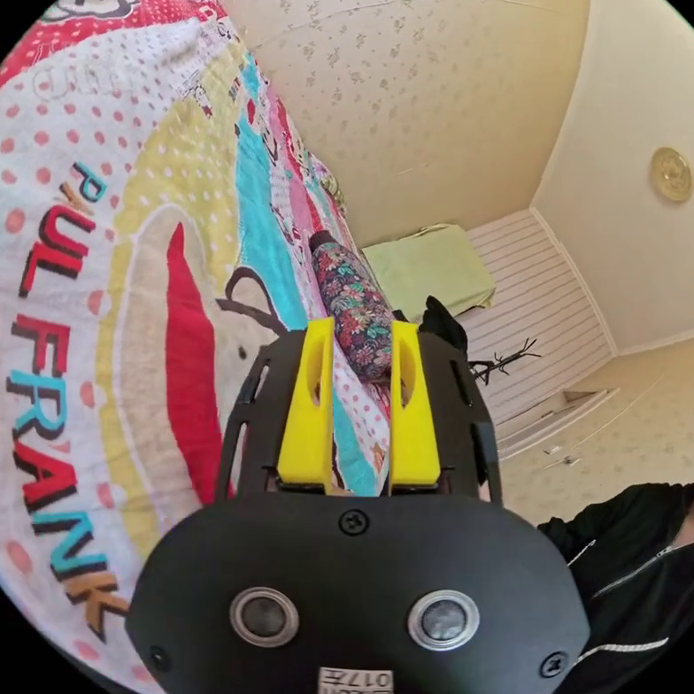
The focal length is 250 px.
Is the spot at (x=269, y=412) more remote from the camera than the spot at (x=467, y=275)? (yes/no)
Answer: no
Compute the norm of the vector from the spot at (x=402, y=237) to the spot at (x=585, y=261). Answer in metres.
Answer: 1.96
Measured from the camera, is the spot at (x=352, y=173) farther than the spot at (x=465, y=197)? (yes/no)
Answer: no
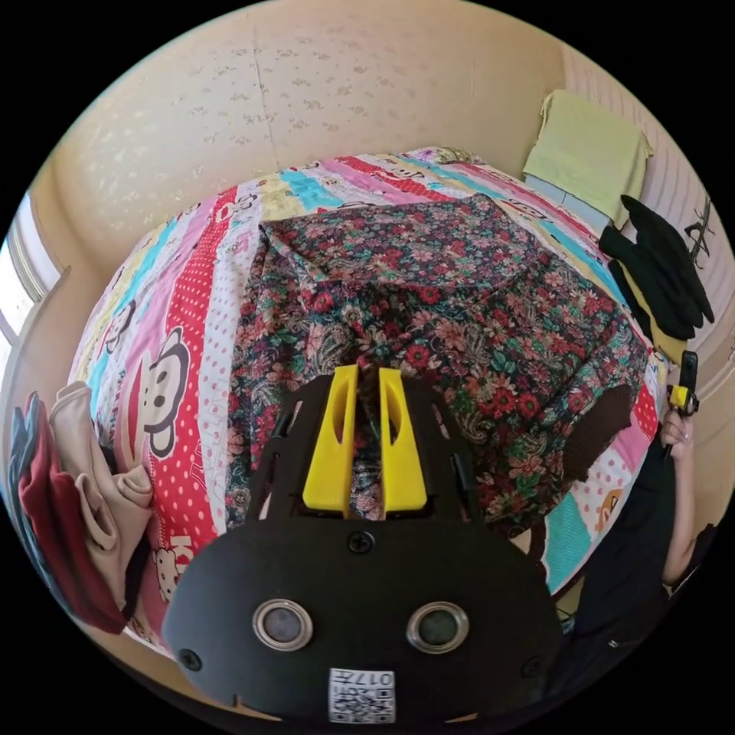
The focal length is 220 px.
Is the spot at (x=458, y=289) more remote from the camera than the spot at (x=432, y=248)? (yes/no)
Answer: no
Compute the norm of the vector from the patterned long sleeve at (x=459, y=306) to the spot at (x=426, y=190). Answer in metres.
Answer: 0.57
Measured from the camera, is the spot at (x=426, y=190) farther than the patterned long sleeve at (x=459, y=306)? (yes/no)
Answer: yes
